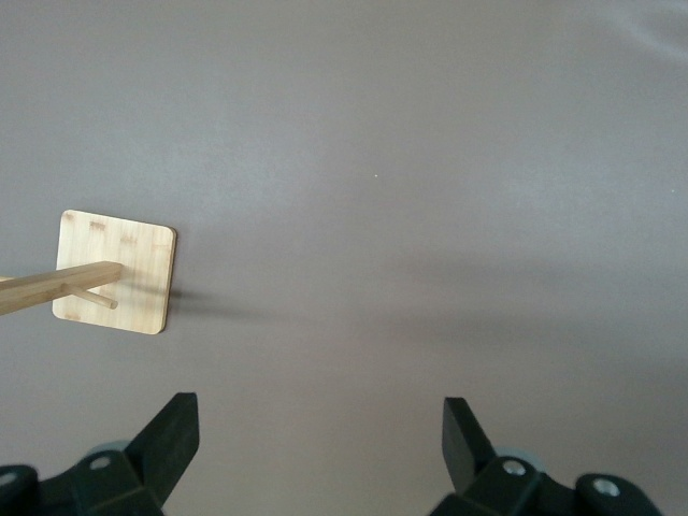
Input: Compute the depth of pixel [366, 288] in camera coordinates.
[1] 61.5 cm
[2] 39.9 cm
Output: [1]
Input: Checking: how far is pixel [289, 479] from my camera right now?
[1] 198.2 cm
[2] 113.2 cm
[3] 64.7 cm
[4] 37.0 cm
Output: [3]
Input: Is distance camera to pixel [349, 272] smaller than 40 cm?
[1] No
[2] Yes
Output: [1]
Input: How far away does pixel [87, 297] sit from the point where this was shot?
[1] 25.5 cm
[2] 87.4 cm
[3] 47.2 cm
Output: [3]
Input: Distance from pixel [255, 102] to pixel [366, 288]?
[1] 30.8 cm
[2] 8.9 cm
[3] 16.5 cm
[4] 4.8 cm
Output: [1]
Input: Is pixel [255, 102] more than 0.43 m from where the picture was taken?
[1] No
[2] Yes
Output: [2]
